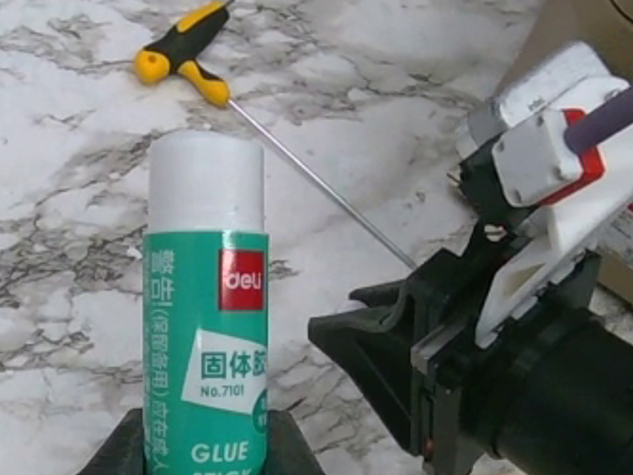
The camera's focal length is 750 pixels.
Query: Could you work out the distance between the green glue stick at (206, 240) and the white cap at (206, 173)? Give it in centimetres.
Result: 1 cm
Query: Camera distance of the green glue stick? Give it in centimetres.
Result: 11 cm
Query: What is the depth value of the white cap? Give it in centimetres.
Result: 11 cm
